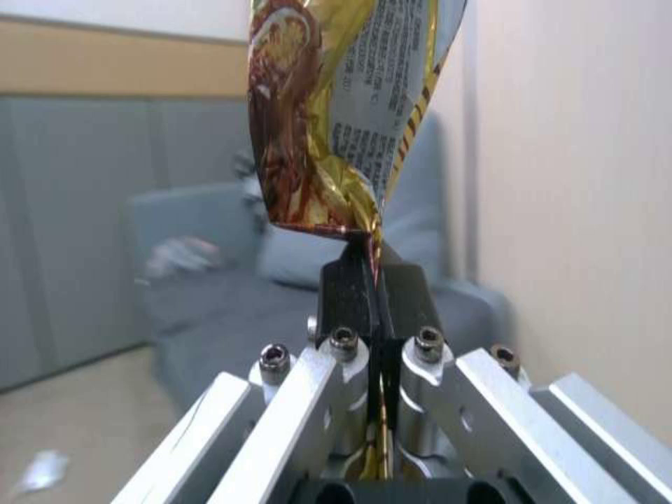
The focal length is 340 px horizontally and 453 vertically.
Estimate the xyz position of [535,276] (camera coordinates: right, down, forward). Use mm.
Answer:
(500, 47, 849)

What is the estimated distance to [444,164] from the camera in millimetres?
1007

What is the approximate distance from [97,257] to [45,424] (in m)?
0.56

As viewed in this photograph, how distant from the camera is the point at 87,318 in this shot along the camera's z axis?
150.1 centimetres

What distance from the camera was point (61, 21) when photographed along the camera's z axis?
4.489 ft

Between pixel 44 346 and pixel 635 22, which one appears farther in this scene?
pixel 44 346

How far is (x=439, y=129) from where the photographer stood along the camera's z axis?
997 mm

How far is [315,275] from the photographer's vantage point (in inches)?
40.73

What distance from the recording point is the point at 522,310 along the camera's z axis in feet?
2.92

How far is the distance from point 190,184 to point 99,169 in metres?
0.38

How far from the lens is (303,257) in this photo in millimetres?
1070

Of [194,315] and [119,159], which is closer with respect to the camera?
[194,315]

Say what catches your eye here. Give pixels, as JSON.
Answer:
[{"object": "wrapper", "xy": [336, 105]}]

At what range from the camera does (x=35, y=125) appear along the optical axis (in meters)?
1.35

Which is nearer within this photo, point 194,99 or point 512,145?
point 512,145

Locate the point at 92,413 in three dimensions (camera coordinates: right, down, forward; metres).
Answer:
(-0.844, 0.422, 1.179)

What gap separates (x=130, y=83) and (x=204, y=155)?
1.254 feet

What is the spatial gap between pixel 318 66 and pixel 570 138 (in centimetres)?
82.2
